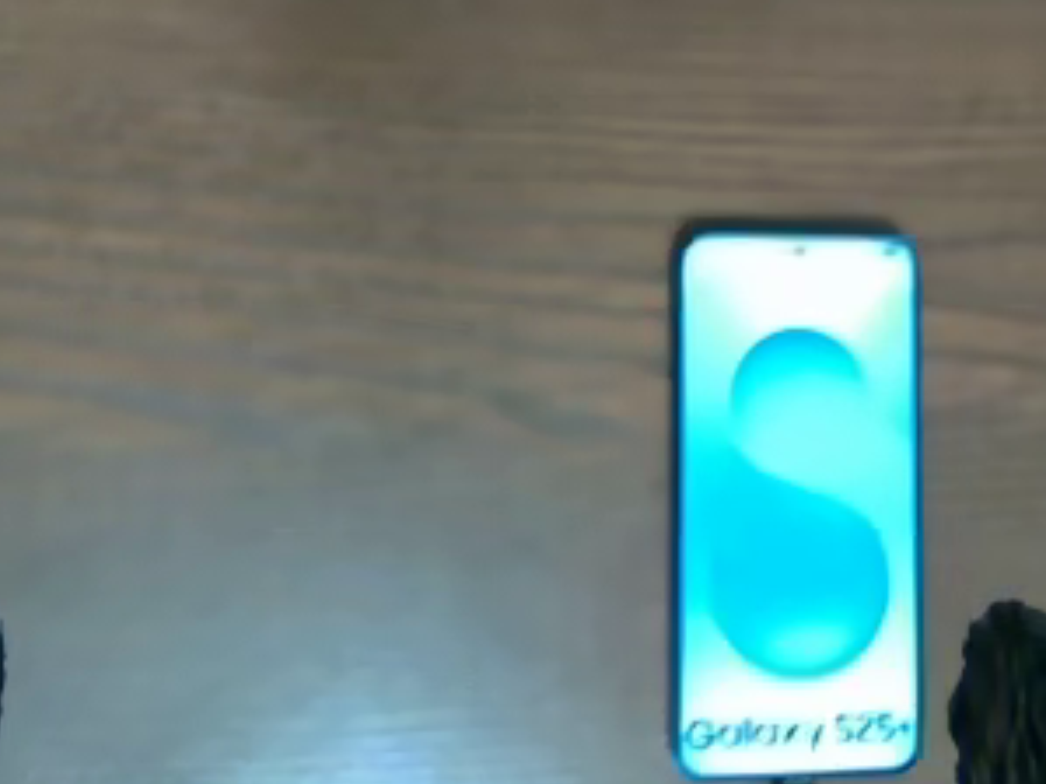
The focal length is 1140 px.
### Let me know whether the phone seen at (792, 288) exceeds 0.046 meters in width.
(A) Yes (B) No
(A)

